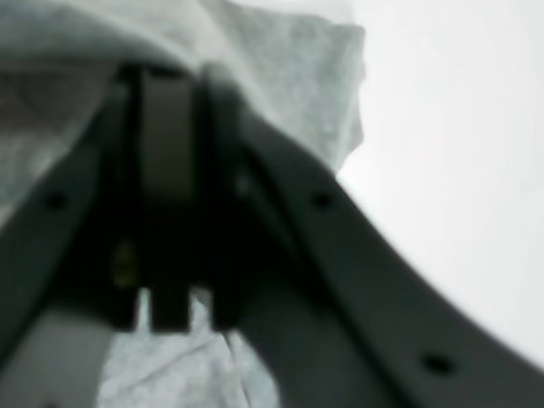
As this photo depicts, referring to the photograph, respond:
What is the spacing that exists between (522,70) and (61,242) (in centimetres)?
26.0

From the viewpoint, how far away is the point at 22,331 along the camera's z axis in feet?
0.204

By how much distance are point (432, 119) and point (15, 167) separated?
183 millimetres

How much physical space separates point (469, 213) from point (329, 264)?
0.232 m

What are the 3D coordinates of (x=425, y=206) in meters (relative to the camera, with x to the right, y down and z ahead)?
(0.064, 0.000, 0.282)

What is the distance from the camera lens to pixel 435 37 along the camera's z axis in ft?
0.871

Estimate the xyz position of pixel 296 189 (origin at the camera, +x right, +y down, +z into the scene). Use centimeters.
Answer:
(0.3, -0.2, 8.8)

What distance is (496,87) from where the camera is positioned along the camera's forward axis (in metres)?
0.284

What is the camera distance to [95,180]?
8.7 cm

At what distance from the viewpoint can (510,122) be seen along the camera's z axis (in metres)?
0.291

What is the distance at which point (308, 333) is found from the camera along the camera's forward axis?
0.080m

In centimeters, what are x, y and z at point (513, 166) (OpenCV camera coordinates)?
(10.6, -1.8, 29.8)

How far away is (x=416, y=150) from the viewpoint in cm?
27.4

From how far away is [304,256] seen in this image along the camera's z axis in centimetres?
7.8

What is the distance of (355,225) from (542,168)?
249 mm

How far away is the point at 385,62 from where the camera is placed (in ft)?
0.845
